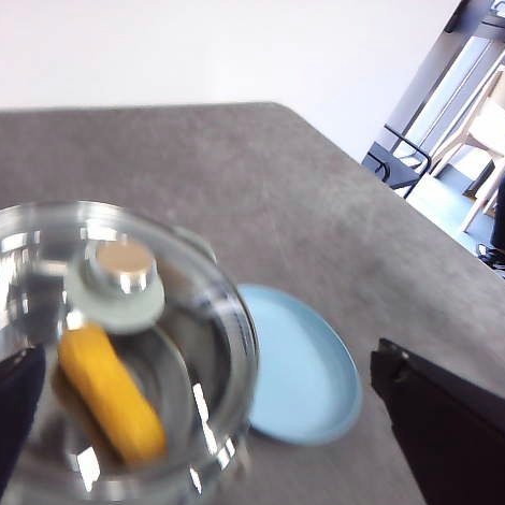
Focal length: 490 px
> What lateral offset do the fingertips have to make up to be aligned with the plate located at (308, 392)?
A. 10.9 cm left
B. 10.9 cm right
B
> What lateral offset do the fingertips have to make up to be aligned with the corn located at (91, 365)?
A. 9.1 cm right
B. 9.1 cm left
B
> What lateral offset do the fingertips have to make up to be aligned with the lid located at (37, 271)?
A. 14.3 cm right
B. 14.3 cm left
B
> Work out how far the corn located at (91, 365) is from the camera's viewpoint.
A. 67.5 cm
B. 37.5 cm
B
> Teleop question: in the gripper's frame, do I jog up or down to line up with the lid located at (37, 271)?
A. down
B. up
A
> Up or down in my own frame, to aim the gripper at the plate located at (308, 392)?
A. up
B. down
B
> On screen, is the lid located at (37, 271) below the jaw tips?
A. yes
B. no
B
